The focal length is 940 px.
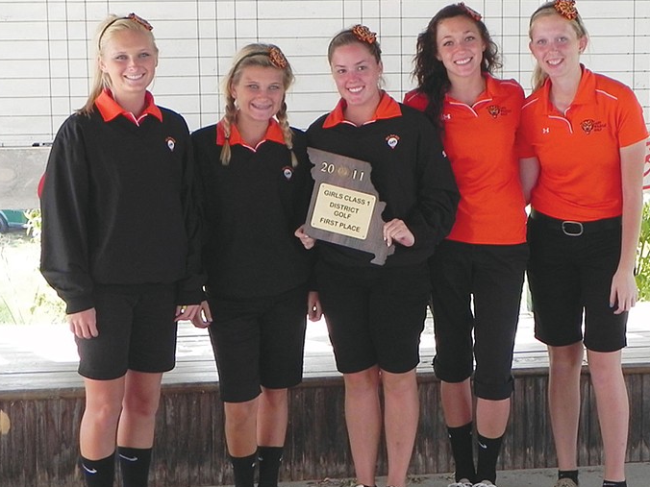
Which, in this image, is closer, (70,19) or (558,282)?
(558,282)

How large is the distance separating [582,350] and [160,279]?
58.9 inches

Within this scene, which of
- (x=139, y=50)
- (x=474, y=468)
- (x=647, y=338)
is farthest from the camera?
(x=647, y=338)

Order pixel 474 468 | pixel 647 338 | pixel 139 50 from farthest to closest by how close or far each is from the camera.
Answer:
pixel 647 338 → pixel 474 468 → pixel 139 50

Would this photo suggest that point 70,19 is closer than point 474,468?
No

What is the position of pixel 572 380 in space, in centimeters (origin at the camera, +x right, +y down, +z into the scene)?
(87, 48, 328)

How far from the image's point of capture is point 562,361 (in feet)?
10.7

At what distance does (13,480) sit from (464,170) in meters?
2.01

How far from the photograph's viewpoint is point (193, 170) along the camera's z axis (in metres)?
2.99

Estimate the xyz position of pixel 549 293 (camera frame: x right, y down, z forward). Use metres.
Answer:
(0.77, 0.17, 3.19)

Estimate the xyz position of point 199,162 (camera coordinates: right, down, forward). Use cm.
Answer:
(-40, -26, 304)

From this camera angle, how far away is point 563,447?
131 inches

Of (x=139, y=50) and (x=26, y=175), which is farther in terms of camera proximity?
(x=26, y=175)

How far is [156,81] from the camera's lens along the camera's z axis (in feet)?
13.9

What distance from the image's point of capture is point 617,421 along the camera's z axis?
3.19 metres

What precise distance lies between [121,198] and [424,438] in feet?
5.21

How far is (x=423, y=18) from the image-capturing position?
436cm

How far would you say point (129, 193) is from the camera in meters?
2.83

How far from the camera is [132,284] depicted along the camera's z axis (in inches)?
113

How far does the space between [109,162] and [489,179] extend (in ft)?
3.97

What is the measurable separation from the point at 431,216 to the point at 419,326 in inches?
15.0

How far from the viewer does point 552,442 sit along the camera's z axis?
372 centimetres

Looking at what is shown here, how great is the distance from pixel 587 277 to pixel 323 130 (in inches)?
39.6
